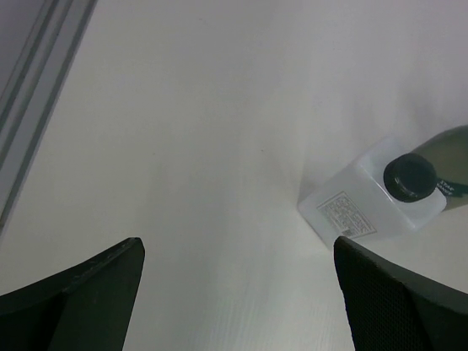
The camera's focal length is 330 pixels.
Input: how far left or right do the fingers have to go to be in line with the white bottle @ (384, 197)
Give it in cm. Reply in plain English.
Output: Roughly 11.3 centimetres right.
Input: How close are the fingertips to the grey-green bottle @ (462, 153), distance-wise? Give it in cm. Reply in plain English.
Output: About 27.3 centimetres from the grey-green bottle @ (462, 153).
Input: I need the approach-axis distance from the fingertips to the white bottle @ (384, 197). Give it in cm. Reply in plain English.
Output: 8.4 centimetres along the approach axis.
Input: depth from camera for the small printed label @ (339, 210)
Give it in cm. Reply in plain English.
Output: It's about 31.5 centimetres away.
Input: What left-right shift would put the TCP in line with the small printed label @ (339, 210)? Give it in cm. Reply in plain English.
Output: I'd say 9.9 centimetres right.
